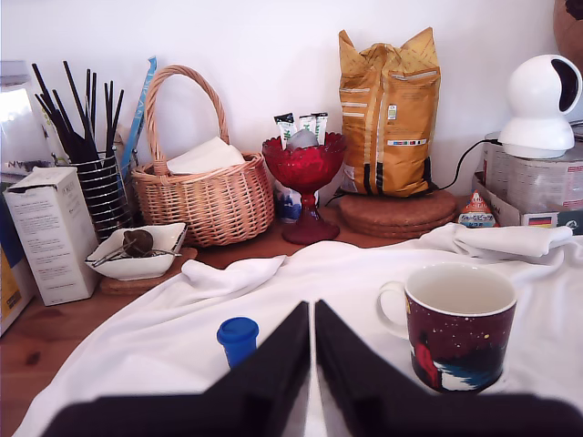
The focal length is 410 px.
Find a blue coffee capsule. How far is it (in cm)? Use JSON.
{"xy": [238, 339], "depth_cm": 35.9}
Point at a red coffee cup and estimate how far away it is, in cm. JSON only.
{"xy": [459, 328], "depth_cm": 29.7}
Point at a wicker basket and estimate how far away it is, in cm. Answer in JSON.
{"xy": [205, 196], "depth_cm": 62.2}
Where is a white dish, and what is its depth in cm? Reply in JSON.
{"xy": [138, 255], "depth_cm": 56.8}
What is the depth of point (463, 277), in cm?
36.1
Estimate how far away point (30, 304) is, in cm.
55.5
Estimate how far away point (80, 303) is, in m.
0.54
